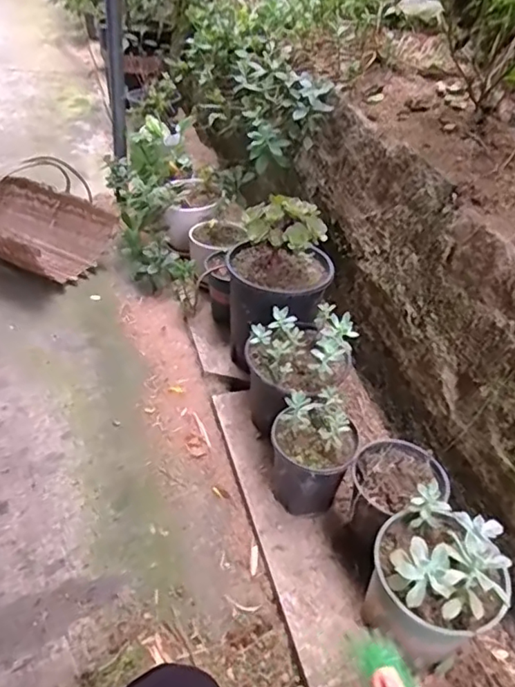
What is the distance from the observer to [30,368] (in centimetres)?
140.2

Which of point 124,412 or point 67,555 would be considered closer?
point 67,555

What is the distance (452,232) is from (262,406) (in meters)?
0.53

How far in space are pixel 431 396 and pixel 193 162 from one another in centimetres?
150.1

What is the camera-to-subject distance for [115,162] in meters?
2.03

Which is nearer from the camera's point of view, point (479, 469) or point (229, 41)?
point (479, 469)

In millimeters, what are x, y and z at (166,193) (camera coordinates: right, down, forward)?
(-307, -506, 1846)

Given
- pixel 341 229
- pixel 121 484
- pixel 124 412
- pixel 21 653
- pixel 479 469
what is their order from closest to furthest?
pixel 21 653 < pixel 479 469 < pixel 121 484 < pixel 124 412 < pixel 341 229

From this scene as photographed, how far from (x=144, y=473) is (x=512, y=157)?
38.23 inches

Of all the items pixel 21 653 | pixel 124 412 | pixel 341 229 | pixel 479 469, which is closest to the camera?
pixel 21 653

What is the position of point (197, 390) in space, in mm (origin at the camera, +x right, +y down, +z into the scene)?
(-146, 115, 1337)

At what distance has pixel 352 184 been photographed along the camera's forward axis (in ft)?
4.55

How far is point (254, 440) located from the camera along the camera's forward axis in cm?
119.3

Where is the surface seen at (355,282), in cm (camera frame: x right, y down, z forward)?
(24.6, -15.3, 137.7)

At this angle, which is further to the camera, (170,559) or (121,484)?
(121,484)

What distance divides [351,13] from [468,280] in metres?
1.24

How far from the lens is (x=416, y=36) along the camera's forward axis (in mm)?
1547

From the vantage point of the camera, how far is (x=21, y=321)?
61.96 inches

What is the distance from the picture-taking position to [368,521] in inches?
36.38

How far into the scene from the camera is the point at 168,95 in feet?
8.36

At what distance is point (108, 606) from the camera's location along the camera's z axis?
914mm

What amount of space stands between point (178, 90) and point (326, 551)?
2.24 m

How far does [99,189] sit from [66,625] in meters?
2.14
